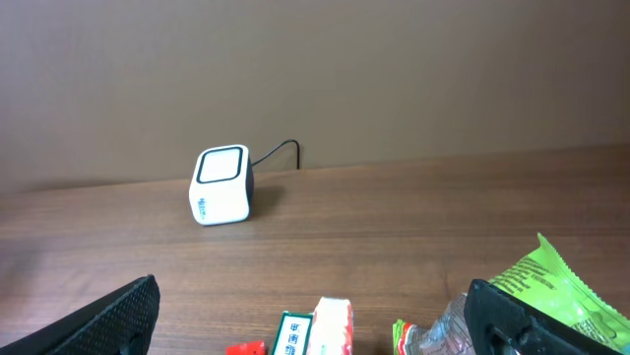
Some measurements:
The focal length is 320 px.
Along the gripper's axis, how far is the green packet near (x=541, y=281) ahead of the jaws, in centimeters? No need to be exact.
9 cm

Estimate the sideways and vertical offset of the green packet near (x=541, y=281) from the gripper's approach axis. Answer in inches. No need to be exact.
6 in right, 3 in down

